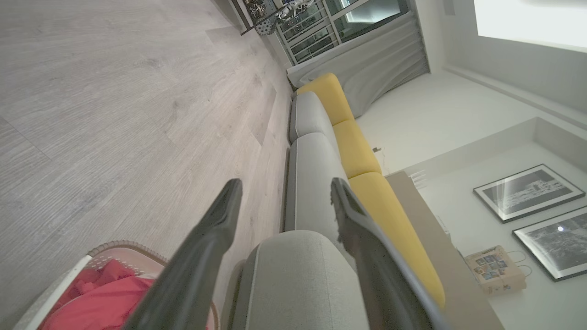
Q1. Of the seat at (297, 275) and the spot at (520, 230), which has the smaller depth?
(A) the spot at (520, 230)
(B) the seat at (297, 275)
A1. (B)

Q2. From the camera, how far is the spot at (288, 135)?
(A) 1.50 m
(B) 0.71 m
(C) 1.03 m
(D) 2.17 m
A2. (D)

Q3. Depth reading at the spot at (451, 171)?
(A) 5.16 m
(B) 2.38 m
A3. (B)

